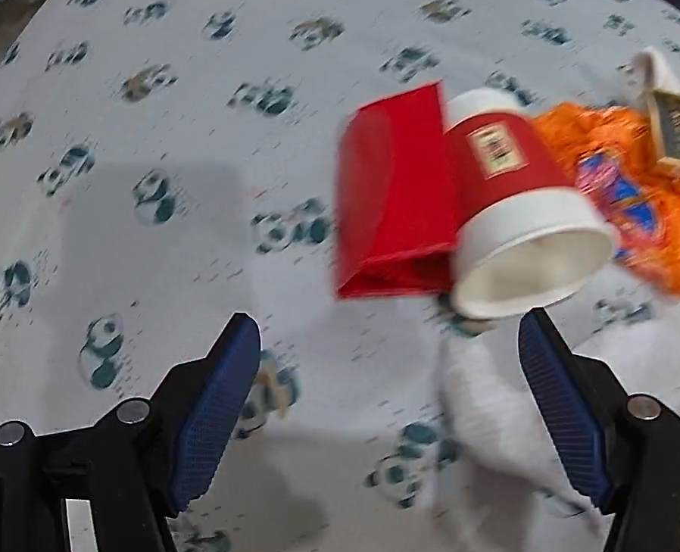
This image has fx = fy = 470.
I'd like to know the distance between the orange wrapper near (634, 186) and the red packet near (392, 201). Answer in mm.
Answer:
148 millimetres
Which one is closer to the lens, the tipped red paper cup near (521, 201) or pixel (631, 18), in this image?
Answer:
the tipped red paper cup near (521, 201)
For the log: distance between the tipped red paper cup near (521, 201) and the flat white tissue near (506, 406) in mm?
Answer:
87 millimetres
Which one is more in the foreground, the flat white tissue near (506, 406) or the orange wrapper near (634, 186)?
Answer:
the flat white tissue
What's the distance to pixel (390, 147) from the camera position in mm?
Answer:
190 millimetres
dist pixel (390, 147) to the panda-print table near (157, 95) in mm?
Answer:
156 millimetres
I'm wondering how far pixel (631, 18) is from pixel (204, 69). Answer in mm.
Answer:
376 millimetres
